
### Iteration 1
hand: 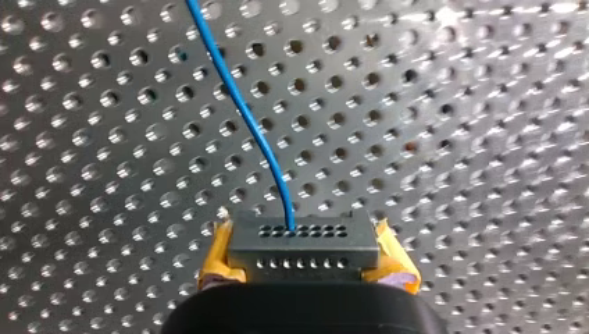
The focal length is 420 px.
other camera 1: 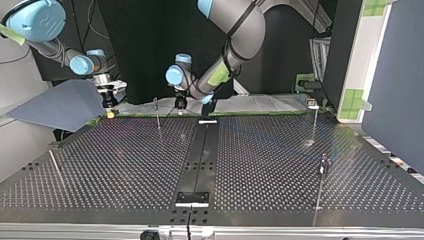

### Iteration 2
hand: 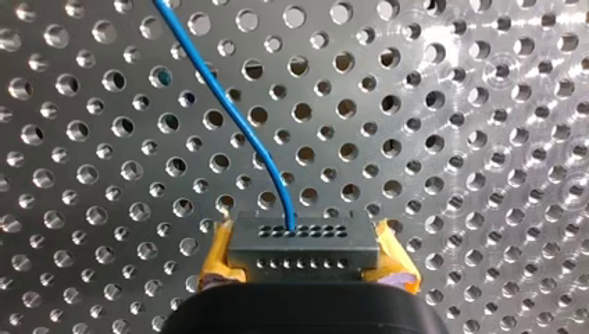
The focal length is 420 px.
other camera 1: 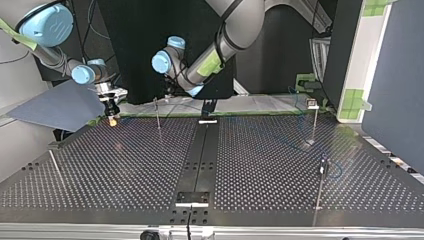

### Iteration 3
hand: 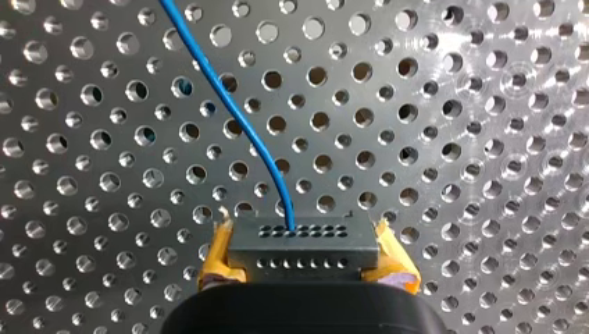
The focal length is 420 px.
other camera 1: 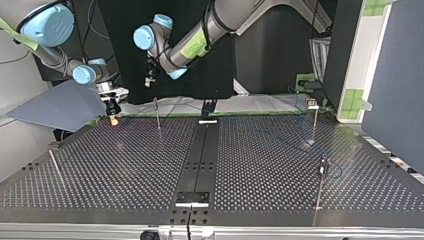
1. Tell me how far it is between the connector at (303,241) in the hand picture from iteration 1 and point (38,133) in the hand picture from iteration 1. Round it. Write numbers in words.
Nineteen centimetres
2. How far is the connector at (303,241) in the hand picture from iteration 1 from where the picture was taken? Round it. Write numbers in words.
Twelve centimetres
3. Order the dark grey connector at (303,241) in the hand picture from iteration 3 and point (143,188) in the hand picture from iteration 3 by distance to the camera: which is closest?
The dark grey connector at (303,241) in the hand picture from iteration 3
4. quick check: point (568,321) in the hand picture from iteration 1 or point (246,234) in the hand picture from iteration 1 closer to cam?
Point (246,234) in the hand picture from iteration 1
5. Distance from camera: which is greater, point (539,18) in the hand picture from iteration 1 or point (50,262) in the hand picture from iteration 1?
Point (50,262) in the hand picture from iteration 1
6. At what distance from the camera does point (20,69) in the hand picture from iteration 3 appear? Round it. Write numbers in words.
Eighteen centimetres
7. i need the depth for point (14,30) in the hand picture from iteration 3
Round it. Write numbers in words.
Eighteen centimetres
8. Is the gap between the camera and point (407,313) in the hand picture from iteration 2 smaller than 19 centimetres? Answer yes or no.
Yes
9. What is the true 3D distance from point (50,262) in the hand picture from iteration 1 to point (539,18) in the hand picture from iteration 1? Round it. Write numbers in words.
Thirty-one centimetres
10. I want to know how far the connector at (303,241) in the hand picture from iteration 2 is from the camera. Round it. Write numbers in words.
Twelve centimetres
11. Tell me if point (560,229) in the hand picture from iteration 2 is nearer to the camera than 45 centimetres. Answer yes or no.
Yes
